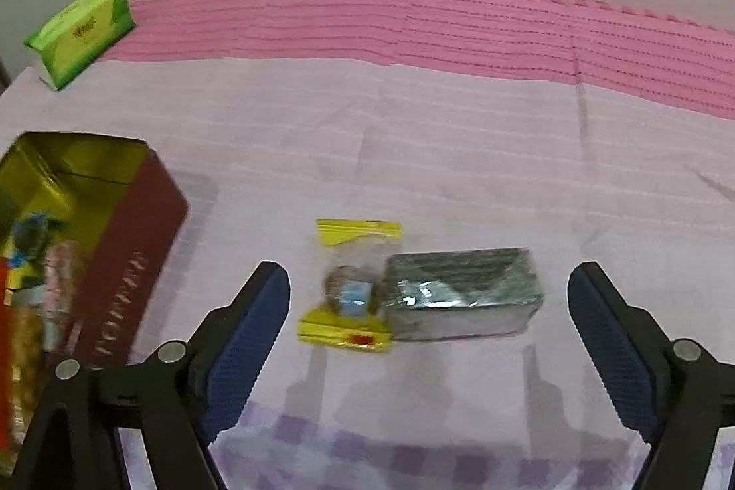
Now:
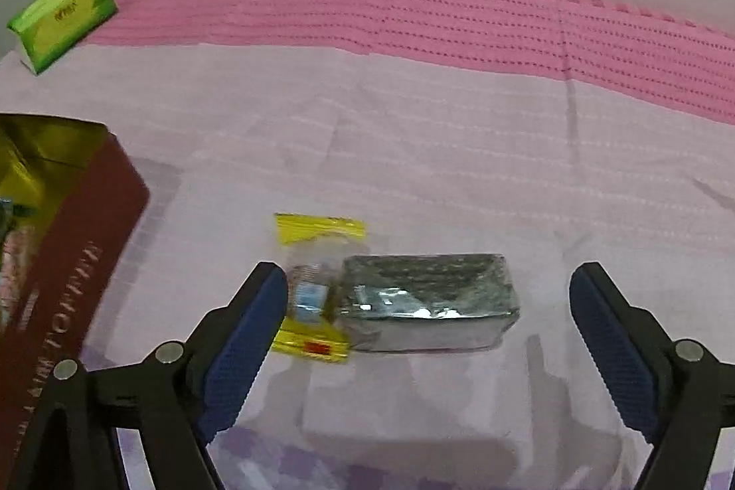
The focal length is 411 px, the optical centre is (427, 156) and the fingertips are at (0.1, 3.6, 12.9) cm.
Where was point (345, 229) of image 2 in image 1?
[382, 230]
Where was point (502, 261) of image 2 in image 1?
[527, 253]
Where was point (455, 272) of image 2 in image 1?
[487, 265]
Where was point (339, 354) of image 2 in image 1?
[382, 344]
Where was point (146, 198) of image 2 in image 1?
[185, 208]
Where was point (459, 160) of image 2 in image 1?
[482, 162]
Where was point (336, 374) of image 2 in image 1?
[379, 363]
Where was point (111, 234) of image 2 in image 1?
[154, 245]
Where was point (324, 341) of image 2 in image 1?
[368, 333]
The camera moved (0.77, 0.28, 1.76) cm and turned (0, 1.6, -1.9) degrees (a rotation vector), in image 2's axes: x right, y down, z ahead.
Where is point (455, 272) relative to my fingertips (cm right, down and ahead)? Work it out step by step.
In image 1: (487, 265)
Lens distortion: small
Without the rotation = (487, 265) rotated by (0, -1.6, 1.9) degrees = (472, 266)
Shift in x = 472 - 455 = 17 px
Pixels from centre = 472 - 427 = 45 px
Depth = (focal length × move right - pixels from centre × move ahead) / shift = (411 × 0.77 - 45 × 1.76) / 17 = (316.47 - 79.2) / 17 = 237.27 / 17 = 14.0 cm
Right of the camera ≈ 1.0 cm
Down from the camera ≈ 4.1 cm
Offset = (right, down, depth) - fingertips = (1.0, 4.1, 14.0) - (0.1, 3.6, 12.9) = (0.9, 0.5, 1.1) cm
Between the fingers? maybe
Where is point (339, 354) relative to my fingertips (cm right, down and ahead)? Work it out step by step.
In image 1: (382, 344)
Lens distortion: too large to triangulate
Depth by eye ≈ 14.1 cm
Right of the camera ≈ -3.4 cm
Down from the camera ≈ 7.5 cm
Offset = (right, down, depth) - fingertips = (-3.4, 7.5, 14.1) - (0.1, 3.6, 12.9) = (-3.5, 3.9, 1.2) cm
Between the fingers? no
